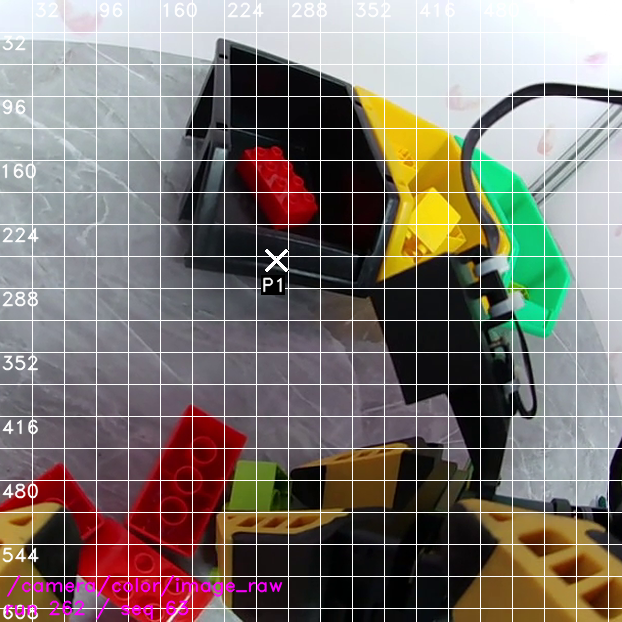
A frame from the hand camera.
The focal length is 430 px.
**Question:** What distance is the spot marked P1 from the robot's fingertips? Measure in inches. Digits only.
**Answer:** 6.8

